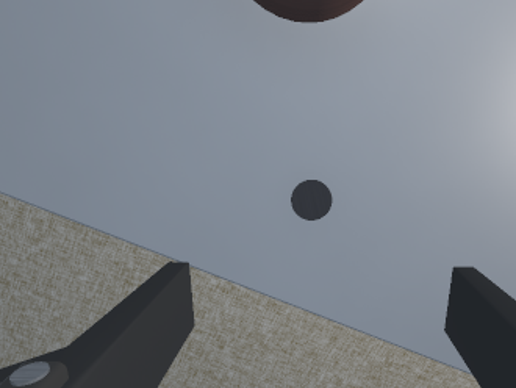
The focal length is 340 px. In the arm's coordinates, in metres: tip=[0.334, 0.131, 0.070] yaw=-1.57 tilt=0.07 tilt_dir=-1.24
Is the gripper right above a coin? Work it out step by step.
Coin: at (311, 199)
Going straight down, the gripper lands at: (304, 215)
Error right in the picture: about 0.005 m
Error up in the picture: about 0.009 m
Picture right, in the arm's axes = (cos(yaw), sin(yaw)) = (cos(-1.57), sin(-1.57)) = (0.001, -1.000)
Picture up, in the arm's axes = (-sin(yaw), cos(yaw)) = (1.000, 0.001)
Move = error right * picture right + error up * picture up = 0.005 * (0.001, -1.000) + 0.009 * (1.000, 0.001) = (0.009, -0.005) m
Goal = tip + move = (0.334, 0.131) + (0.009, -0.005) = (0.343, 0.126) m
Length of the move = sqrt(0.009^2 + (-0.005)^2) = 0.010 m
Lined up (within 0.02 m)? 0.010 < 0.02, so yes
